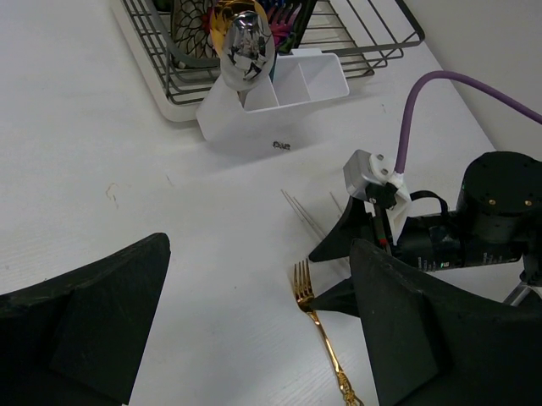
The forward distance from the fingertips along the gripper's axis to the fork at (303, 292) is 10 centimetres.
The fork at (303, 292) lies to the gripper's right.
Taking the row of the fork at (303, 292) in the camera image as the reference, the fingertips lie above it.
